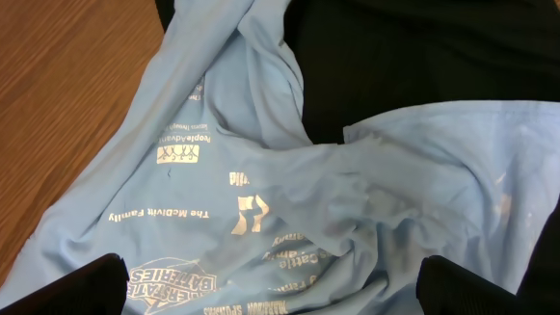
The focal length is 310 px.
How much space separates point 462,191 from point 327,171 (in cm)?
11.5

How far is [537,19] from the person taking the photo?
267 millimetres

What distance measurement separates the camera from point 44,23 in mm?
315

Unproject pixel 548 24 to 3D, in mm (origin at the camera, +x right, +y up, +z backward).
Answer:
(226, 112, -266)

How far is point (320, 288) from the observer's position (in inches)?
10.40

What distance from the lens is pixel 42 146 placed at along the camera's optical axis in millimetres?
319

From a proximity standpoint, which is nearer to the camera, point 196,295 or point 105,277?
point 105,277

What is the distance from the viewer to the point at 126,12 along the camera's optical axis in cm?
30.6

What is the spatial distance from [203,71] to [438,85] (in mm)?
211

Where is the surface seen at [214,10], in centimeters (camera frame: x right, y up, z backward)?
(-5.9, 13.2, -27.7)

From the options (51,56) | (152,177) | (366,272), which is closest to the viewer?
(366,272)

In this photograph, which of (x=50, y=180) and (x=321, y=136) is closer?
(x=321, y=136)

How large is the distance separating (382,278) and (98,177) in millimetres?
267

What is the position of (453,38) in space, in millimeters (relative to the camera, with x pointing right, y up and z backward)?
(151, 104, -274)

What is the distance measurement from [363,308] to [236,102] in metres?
0.212

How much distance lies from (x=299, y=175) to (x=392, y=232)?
9.3cm

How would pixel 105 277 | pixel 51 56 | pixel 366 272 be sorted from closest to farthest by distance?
pixel 105 277
pixel 366 272
pixel 51 56

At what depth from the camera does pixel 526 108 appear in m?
0.264

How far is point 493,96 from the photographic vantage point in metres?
0.274

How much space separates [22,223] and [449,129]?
432mm

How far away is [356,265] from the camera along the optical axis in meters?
0.262

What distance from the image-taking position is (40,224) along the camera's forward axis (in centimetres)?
28.3

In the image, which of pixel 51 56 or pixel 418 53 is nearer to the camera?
pixel 418 53
